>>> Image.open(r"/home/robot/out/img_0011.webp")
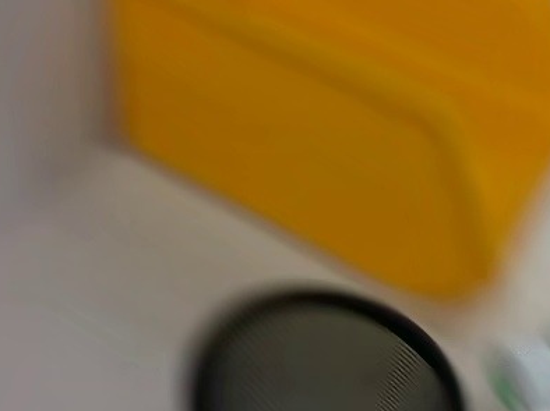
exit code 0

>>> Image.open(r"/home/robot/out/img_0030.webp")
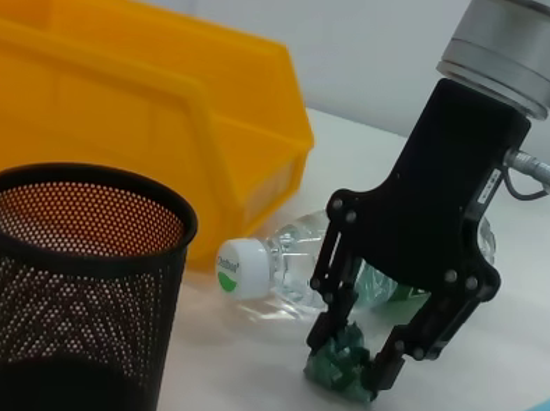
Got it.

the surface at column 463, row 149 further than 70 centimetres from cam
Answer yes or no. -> No
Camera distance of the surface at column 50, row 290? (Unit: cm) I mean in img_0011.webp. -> 39.7
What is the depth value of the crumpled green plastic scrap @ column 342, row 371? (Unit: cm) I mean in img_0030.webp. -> 41.5
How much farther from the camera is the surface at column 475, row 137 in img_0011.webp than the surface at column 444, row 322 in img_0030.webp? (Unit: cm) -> 10.4
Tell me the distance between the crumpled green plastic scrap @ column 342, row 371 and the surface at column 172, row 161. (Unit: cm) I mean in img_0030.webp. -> 15.0
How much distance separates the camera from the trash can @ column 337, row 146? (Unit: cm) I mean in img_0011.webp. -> 38.7
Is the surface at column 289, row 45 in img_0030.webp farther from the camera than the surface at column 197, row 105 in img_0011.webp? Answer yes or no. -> Yes
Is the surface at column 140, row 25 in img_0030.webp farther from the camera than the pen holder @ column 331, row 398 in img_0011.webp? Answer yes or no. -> Yes
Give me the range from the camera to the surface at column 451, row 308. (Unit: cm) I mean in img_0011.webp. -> 42.0
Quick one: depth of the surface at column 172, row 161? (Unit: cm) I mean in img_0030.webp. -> 47.4
